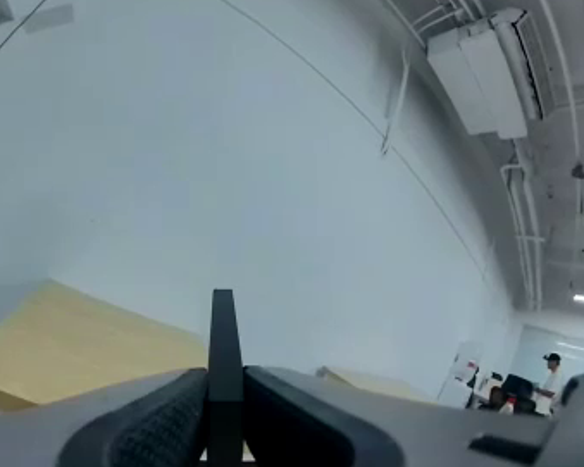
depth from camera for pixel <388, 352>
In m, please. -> 1.785 m.
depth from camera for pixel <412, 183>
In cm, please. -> 183.4 cm.
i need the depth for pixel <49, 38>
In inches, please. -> 20.9 in.
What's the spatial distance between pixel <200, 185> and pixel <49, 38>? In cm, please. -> 82.0 cm.
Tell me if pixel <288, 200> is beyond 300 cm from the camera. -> No.
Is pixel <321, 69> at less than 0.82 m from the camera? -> No.
